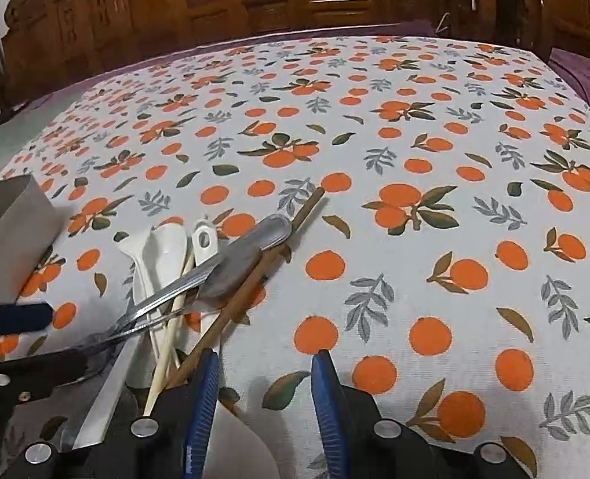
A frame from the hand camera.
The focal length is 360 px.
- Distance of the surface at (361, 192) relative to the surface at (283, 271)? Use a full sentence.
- Between the surface at (283, 271) and the surface at (361, 192), the distance is 3.1 inches.
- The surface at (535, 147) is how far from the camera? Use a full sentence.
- Looking through the camera, the surface at (535, 147) is about 9.8 inches away.
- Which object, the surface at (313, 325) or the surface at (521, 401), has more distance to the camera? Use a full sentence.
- Comparing the surface at (313, 325) with the surface at (521, 401), the object at greater depth is the surface at (313, 325).
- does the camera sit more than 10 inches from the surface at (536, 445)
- no
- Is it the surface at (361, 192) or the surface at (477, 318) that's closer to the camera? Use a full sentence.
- Weighing the surface at (361, 192) against the surface at (477, 318) for camera distance, the nearer is the surface at (477, 318).
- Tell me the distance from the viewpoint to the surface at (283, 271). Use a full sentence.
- From the lens, the surface at (283, 271) is about 7.7 inches away.
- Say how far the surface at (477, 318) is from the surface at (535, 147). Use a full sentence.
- From the surface at (477, 318) to the surface at (535, 147) it is 7.6 inches.
